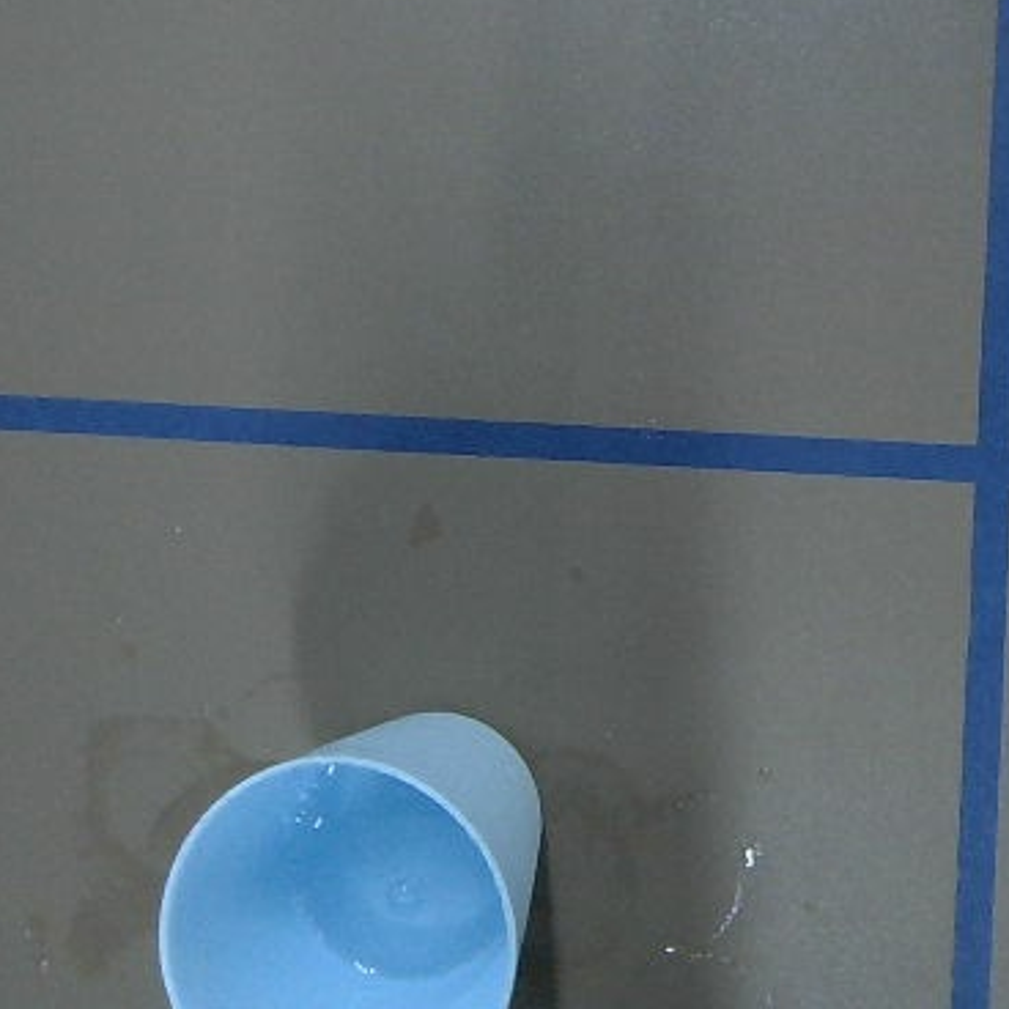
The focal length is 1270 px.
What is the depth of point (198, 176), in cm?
35.8
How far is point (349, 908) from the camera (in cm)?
33.0
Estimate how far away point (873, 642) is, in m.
0.340
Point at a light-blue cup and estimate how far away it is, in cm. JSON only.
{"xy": [357, 878], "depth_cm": 33.5}
